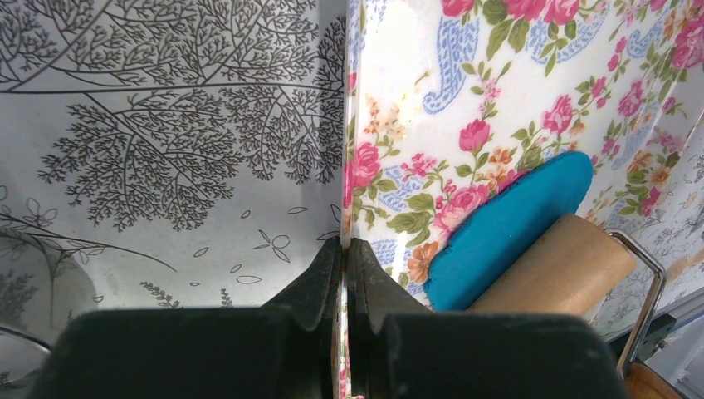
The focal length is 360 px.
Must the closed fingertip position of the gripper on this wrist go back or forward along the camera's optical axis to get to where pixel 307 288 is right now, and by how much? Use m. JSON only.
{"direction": "back", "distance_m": 0.060}

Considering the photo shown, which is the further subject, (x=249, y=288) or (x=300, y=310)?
(x=249, y=288)

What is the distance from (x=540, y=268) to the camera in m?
0.178

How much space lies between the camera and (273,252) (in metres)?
0.143

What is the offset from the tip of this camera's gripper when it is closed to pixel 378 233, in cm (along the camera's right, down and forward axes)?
(1.3, -0.6, 0.8)

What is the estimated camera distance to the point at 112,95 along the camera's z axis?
0.317 feet

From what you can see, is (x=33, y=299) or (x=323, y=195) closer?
(x=33, y=299)

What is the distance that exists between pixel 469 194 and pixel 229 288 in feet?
0.371

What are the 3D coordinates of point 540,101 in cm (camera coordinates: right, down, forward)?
(8.2, -4.5, 15.6)

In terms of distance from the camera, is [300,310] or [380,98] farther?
[380,98]

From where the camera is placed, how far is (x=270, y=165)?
4.91 inches

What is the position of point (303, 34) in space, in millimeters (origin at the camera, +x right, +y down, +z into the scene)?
(-15, -52, 109)

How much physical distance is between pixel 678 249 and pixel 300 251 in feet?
1.204

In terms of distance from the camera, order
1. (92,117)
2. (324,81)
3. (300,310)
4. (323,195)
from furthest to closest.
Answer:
(323,195) → (324,81) → (92,117) → (300,310)

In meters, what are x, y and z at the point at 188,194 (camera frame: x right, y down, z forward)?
(-0.055, -0.003, 0.118)

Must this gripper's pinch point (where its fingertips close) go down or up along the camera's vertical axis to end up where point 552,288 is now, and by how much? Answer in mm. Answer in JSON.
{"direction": "down", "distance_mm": 22}

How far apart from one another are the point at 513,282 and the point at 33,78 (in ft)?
0.666

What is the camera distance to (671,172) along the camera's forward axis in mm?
234

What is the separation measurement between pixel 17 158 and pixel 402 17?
119 mm

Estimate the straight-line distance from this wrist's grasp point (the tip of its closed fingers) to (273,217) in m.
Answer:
0.034

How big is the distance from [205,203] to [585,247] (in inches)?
6.70

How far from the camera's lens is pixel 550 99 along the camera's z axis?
0.157m

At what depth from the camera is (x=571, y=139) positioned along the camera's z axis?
0.176 m

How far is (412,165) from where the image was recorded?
146 mm

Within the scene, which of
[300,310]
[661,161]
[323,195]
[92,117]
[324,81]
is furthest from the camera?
[661,161]

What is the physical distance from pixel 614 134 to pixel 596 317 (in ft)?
0.695

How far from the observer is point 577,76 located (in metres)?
0.157
